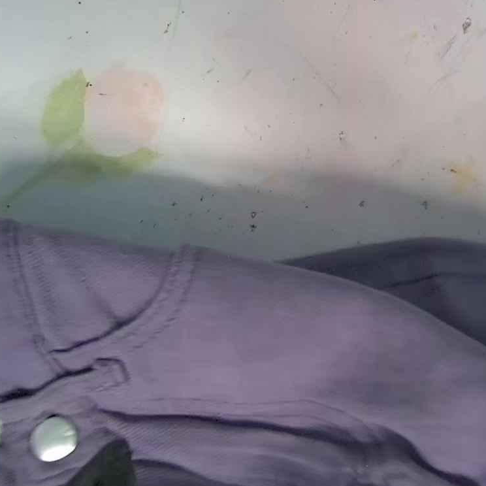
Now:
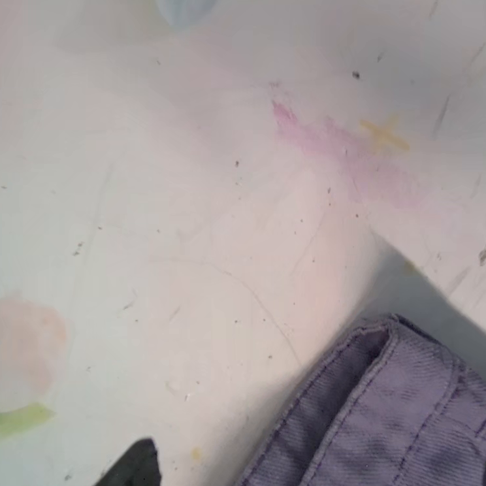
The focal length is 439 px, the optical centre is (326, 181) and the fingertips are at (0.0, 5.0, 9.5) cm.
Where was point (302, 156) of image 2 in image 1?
out of view
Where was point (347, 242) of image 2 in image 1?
[369, 19]
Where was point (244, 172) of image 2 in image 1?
out of view
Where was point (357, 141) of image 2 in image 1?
out of view
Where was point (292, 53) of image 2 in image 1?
out of view
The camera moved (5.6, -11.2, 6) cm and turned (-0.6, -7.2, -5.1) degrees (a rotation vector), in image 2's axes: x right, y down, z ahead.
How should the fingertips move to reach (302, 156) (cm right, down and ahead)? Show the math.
Match in image 1: out of view, so can't triangulate
Depth by eye ≈ 19.0 cm
Right of the camera = (x - centre x) * depth / focal length = (302 - 326) * 19.0 / 439 = -1.0 cm
Down from the camera = (y - centre y) * depth / focal length = (156 - 181) * 19.0 / 439 = -1.1 cm
Offset = (right, down, depth) - fingertips = (-1.0, -1.1, 19.0) - (0.0, 5.0, 9.5) = (-1.0, -6.1, 9.5) cm
Between the fingers? no
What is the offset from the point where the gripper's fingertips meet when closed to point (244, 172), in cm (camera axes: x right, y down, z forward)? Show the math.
Match in image 1: out of view, so can't triangulate
Depth by eye ≈ 18.8 cm
Right of the camera = (x - centre x) * depth / focal length = (244 - 326) * 18.8 / 439 = -3.5 cm
Down from the camera = (y - centre y) * depth / focal length = (172 - 181) * 18.8 / 439 = -0.4 cm
Offset = (right, down, depth) - fingertips = (-3.5, -0.4, 18.8) - (0.0, 5.0, 9.5) = (-3.5, -5.4, 9.3) cm
Between the fingers? no
